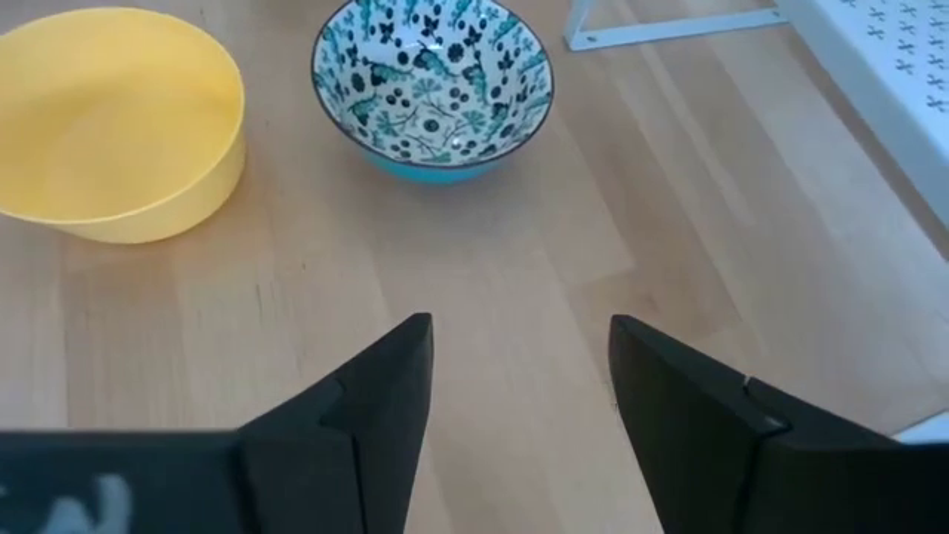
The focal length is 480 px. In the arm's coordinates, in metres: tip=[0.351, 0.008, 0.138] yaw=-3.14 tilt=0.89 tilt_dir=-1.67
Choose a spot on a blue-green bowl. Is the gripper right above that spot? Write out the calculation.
Blue-green bowl: pixel (432, 83)
Where the gripper would land: (456, 454)
Error right in the picture: about -0.024 m
Error up in the picture: about 0.202 m
Picture right, in the arm's axes = (cos(yaw), sin(yaw)) = (cos(-3.14), sin(-3.14)) = (-1.000, -0.002)
Picture up, in the arm's axes = (-sin(yaw), cos(yaw)) = (0.002, -1.000)
Move = error right * picture right + error up * picture up = -0.024 * (-1.000, -0.002) + 0.202 * (0.002, -1.000) = (0.024, -0.202) m
Goal = tip + move = (0.351, 0.008) + (0.024, -0.202) = (0.375, -0.194) m
Length of the move = sqrt(0.024^2 + (-0.202)^2) = 0.203 m
Lined up (within 0.02 m)? 0.203 >= 0.02, so no
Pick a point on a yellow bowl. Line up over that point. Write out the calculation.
Yellow bowl: pixel (117, 119)
Where the gripper would land: (456, 454)
Error right in the picture: about -0.198 m
Error up in the picture: about 0.168 m
Picture right, in the arm's axes = (cos(yaw), sin(yaw)) = (cos(-3.14), sin(-3.14)) = (-1.000, -0.002)
Picture up, in the arm's axes = (-sin(yaw), cos(yaw)) = (0.002, -1.000)
Move = error right * picture right + error up * picture up = -0.198 * (-1.000, -0.002) + 0.168 * (0.002, -1.000) = (0.198, -0.168) m
Goal = tip + move = (0.351, 0.008) + (0.198, -0.168) = (0.549, -0.160) m
Length of the move = sqrt(0.198^2 + (-0.168)^2) = 0.260 m
Lined up to begin with (within 0.02 m)? 0.260 >= 0.02, so no
